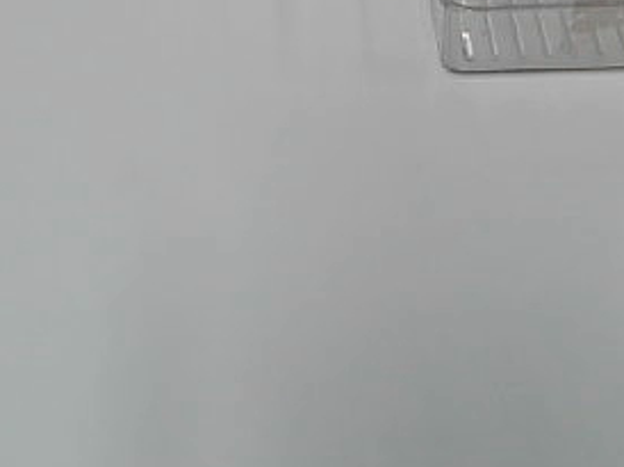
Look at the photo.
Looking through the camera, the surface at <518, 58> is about 46.8cm away.
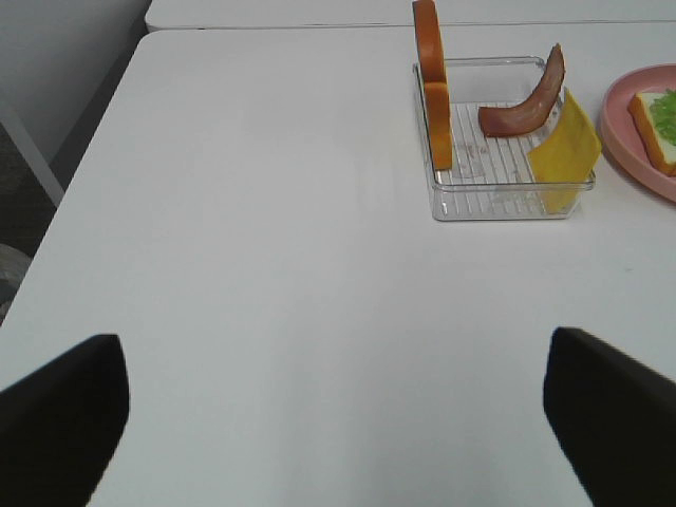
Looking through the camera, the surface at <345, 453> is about 33.9cm away.
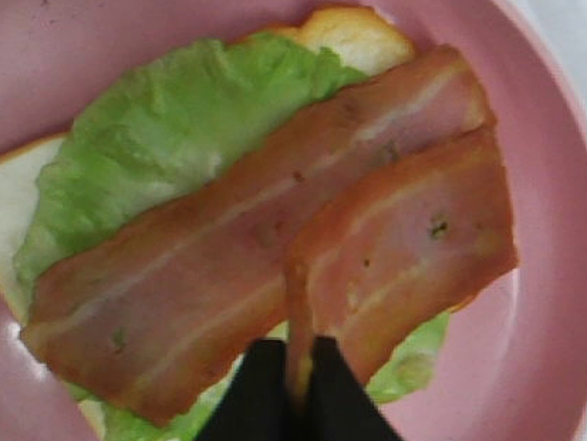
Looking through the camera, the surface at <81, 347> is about 16.9cm away.
